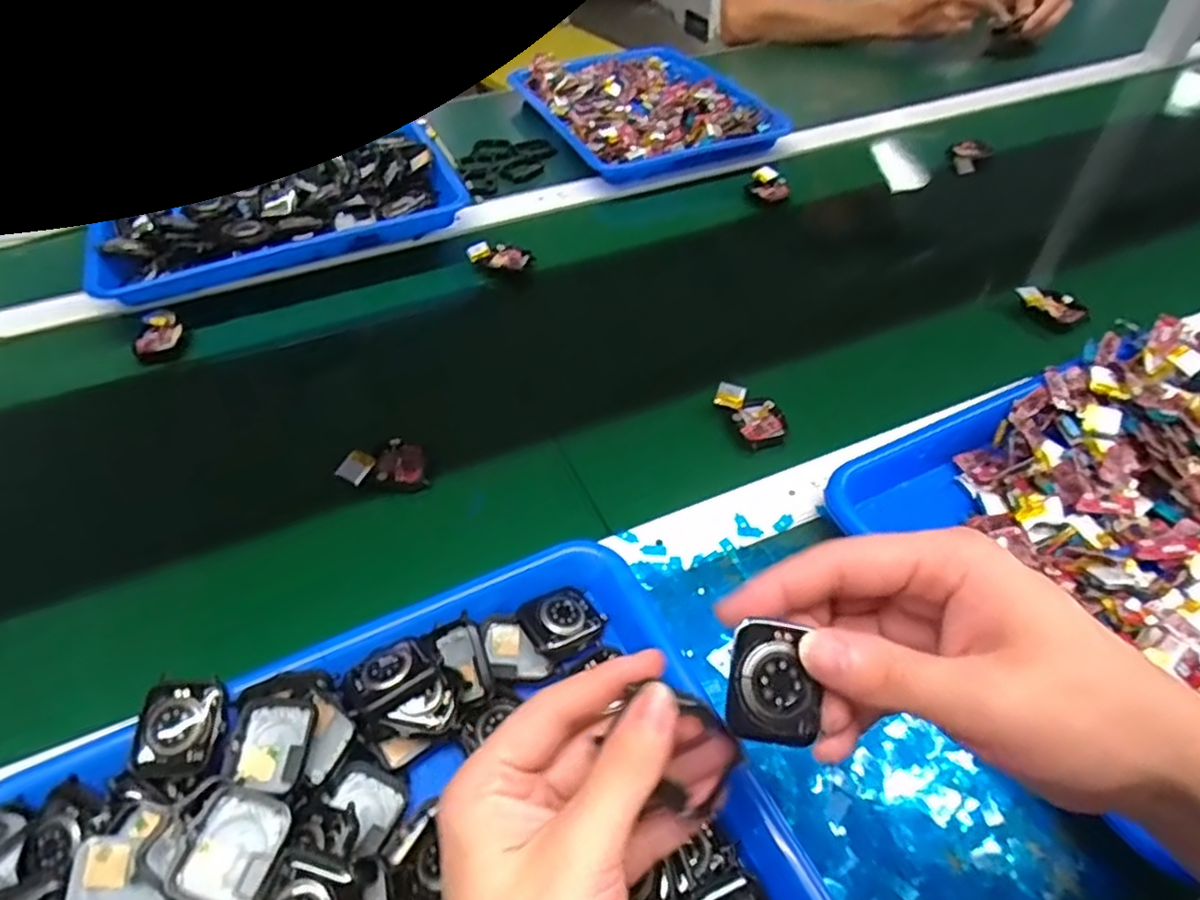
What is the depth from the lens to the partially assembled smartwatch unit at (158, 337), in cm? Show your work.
Opposite edges: (136, 339), (183, 338)
Real span across the view ~ 3.9 cm
Span in the image = sqrt((183 - 136)**2 + (339 - 338)**2) = 47 px
Focal length ~ 680 px
Depth = focal length * real span / span in the image = 680 * 3.9 / 47 = 56.4 cm
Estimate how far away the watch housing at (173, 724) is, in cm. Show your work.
Opposite edges: (178, 681), (178, 779)
Real span across the view ~ 4.6 cm
Span in the image = 779 - 681 = 98 px
Depth = focal length * real span / span in the image = 680 * 4.6 / 98 = 31.9 cm
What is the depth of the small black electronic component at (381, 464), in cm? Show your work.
Opposite edges: (334, 472), (428, 480)
Real span across the view ~ 6.5 cm
Span in the image = sqrt((428 - 334)**2 + (480 - 472)**2) = 94 px
Depth = focal length * real span / span in the image = 680 * 6.5 / 94 = 47.0 cm
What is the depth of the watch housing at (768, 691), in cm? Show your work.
Opposite edges: (774, 620), (774, 744)
Real span across the view ~ 4.2 cm
Span in the image = 744 - 620 = 124 px
Depth = focal length * real span / span in the image = 680 * 4.2 / 124 = 23.0 cm
